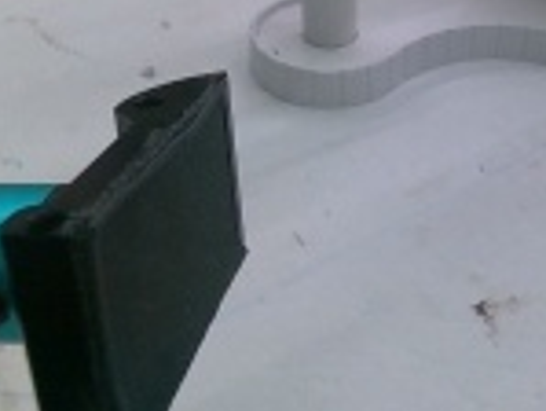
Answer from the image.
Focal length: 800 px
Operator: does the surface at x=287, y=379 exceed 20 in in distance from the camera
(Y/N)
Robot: N
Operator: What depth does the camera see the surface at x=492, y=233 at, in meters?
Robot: Looks like 0.235 m.
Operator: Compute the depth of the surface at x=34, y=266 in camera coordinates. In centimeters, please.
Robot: It's 7.6 cm away.
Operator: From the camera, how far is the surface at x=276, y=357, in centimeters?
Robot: Looks like 21.0 cm.
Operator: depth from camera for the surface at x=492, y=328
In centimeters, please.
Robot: It's roughly 21.0 cm from the lens.
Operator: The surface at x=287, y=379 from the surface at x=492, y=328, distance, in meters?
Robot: Looks like 0.055 m.
